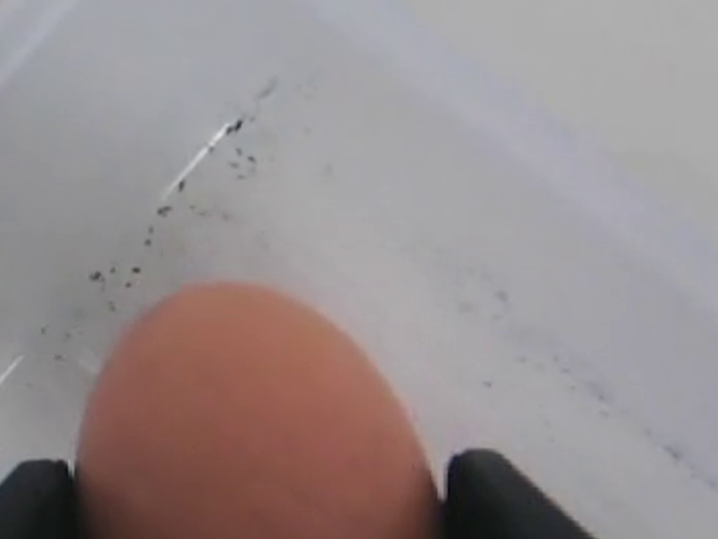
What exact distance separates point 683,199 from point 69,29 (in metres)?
0.103

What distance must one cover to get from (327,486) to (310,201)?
6.8cm

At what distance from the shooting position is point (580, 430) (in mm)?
157

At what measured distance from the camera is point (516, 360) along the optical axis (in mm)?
159

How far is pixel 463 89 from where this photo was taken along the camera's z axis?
6.52 inches

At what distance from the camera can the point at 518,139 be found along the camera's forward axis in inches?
6.47

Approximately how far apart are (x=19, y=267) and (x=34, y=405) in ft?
0.074

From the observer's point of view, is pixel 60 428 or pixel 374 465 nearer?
pixel 374 465

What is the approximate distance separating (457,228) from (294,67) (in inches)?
1.47

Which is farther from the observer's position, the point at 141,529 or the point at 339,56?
the point at 339,56

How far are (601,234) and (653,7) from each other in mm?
38

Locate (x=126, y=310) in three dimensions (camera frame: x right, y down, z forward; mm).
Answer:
(-37, 7, 160)

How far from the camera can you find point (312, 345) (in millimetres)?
115

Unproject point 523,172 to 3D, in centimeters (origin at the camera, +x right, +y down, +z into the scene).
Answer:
(2.5, -1.5, 16.4)

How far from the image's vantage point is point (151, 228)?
0.163 m

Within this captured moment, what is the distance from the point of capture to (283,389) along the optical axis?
0.109m

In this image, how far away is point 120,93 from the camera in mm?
166

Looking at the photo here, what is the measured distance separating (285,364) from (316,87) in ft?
0.221

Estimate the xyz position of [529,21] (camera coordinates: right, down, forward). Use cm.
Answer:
(2.7, -4.0, 16.8)

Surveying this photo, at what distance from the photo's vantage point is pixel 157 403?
10.9cm

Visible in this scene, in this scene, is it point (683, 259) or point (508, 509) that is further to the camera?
point (683, 259)
